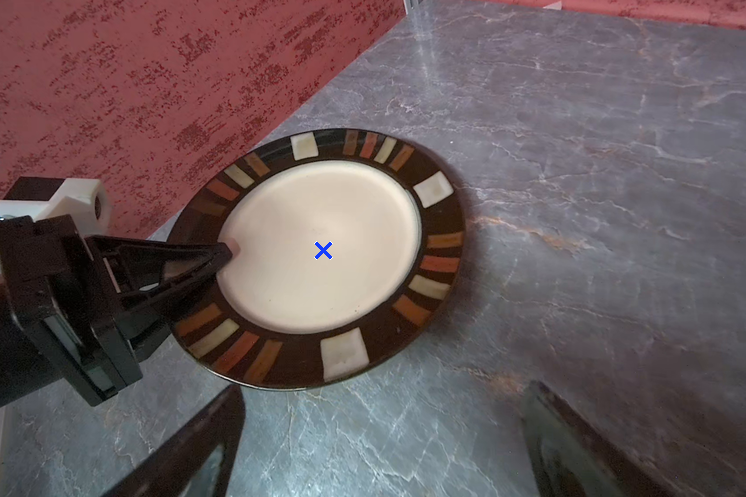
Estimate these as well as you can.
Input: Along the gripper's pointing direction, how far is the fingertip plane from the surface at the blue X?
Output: approximately 5.6 inches
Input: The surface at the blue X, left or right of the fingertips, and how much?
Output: left: 1.6 inches
